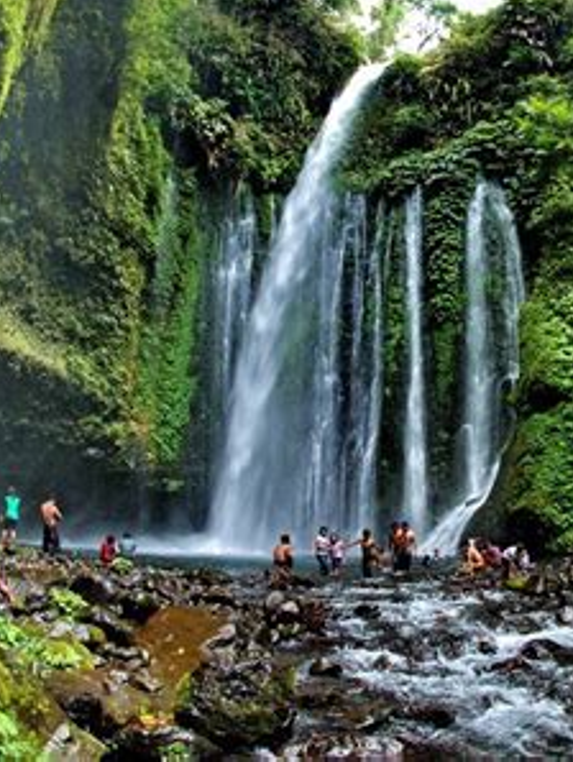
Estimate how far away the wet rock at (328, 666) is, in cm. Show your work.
Edge pixels: (309, 666), (343, 670)
True size ≈ 28.9 cm
Size in the image = √((343 − 309)² + (670 − 666)²) = 34 px
Focal length ≈ 1010 px
Distance = focal length × true size ÷ size in the image = 1010 × 28.9 ÷ 34 = 858.5 cm
